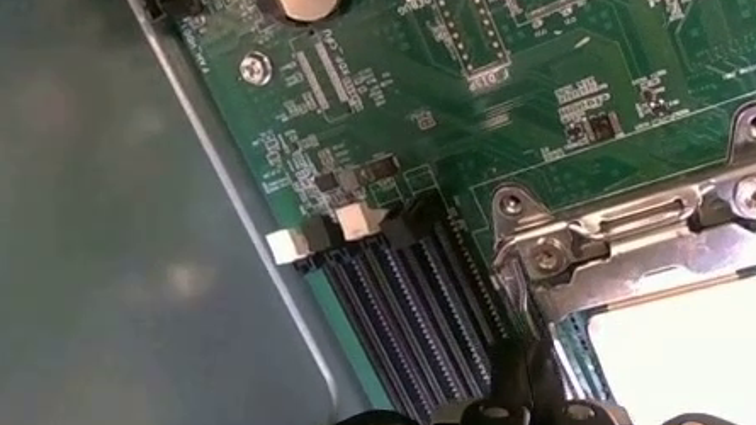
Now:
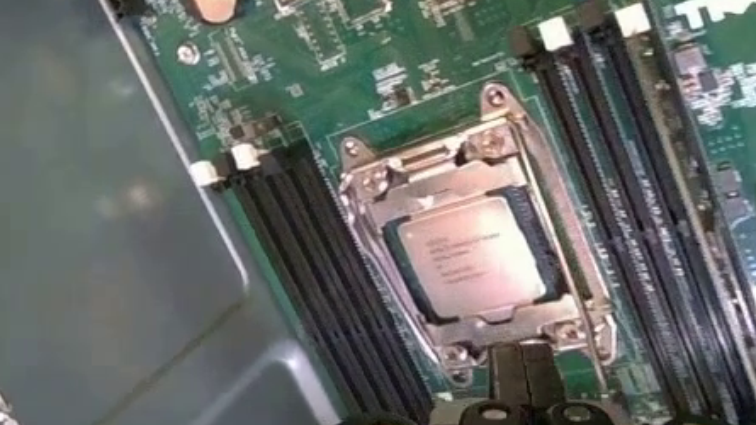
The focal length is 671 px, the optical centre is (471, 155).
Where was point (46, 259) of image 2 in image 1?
[57, 416]
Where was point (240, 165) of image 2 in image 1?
[348, 235]
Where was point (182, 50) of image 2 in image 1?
[247, 63]
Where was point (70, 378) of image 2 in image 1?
out of view
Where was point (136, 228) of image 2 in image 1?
[190, 339]
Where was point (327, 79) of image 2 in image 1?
[476, 102]
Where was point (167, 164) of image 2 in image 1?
[223, 231]
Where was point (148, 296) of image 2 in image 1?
out of view
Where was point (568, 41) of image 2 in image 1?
out of view
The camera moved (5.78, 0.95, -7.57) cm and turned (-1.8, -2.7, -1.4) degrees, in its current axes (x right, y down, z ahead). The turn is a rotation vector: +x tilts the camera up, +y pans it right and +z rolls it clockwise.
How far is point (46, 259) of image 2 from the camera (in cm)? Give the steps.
Same point in image 1: (57, 416)
Lens distortion: small
With the camera's turn undone = (57, 416) rotated by (1.8, 2.7, 1.4) degrees = (98, 376)
Disparity in y = 376 - 259 = 117 px
Pixels from centre = 376 - 155 = 221 px
Depth = (focal length * move down - pixels from centre * move ahead) / disparity = (671 * 0.95 - 221 * (-7.57)) / 117 = (637.45 - (-1672.97)) / 117 = 2310.42 / 117 = 19.7 cm
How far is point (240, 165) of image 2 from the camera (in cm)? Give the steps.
Same point in image 1: (348, 235)
Lens distortion: small
With the camera's turn undone = (348, 235) rotated by (1.8, 2.7, 1.4) degrees = (379, 211)
Disparity in x = 379 - 240 = 139 px
Pixels from centre = 379 - 471 = -92 px
Depth = (focal length * move right - pixels from centre * move ahead) / disparity = (671 * 5.78 - (-92) * (-7.57)) / 139 = (3878.38 - 696.44) / 139 = 3181.94 / 139 = 22.9 cm
